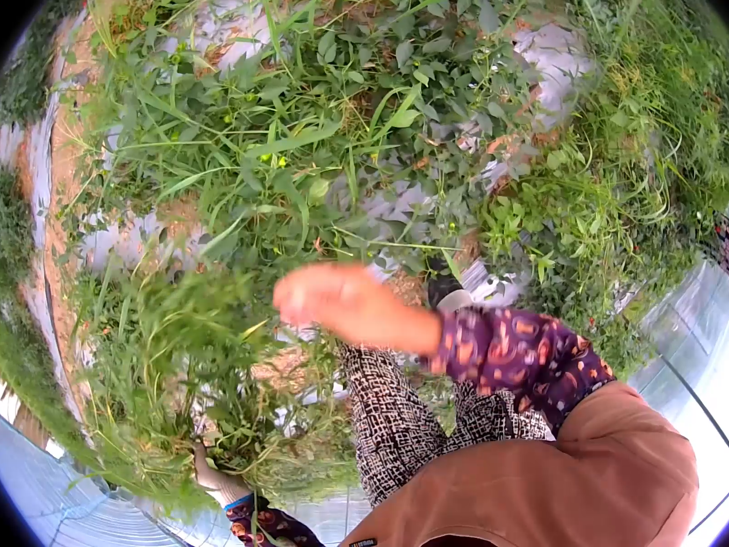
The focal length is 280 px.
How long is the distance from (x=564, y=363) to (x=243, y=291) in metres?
0.534

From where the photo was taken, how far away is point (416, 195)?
2.505 ft

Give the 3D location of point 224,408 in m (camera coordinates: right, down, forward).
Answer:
(-0.266, 0.254, 0.437)

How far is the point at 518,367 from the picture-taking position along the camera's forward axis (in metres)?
0.255

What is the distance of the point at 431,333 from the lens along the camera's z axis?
0.872 ft

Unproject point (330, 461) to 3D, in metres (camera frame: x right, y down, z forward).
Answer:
(-0.250, 1.293, 1.610)

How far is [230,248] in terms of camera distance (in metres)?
0.437

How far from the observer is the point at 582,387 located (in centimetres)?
19.6

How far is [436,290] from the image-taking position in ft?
2.946

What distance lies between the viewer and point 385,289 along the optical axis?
24.8cm

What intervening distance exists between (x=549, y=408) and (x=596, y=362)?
7.1 centimetres

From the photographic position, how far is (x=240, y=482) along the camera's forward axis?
0.361 meters

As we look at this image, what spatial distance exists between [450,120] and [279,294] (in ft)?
2.007

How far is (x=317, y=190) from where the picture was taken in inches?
18.25

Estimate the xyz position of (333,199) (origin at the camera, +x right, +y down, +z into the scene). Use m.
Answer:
(-0.089, -0.210, 0.773)

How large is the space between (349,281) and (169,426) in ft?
1.445
